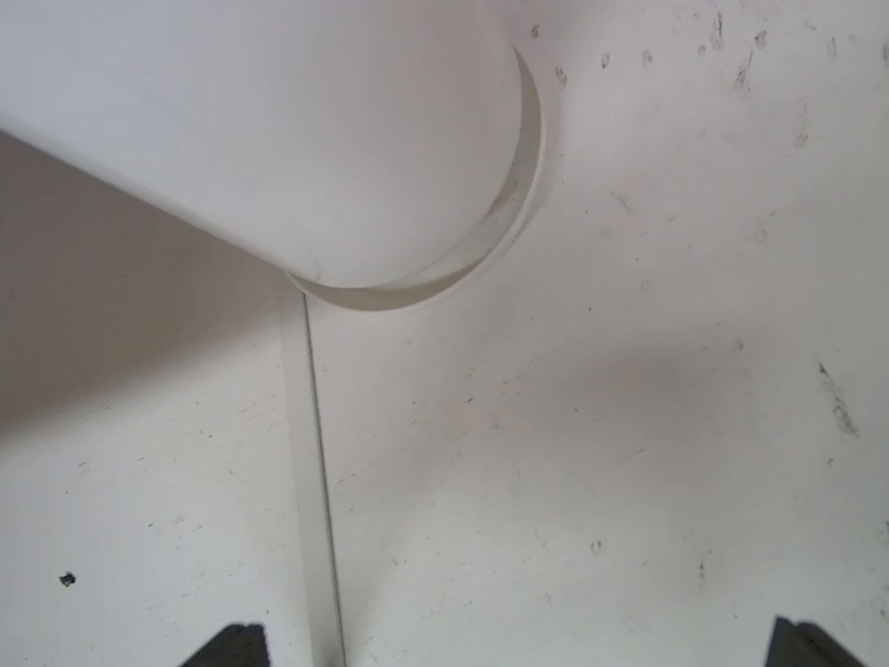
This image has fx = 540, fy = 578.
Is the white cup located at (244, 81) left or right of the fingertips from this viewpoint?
left
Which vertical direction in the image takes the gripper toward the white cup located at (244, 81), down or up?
up
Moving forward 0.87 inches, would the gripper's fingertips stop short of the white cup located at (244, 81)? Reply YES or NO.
YES
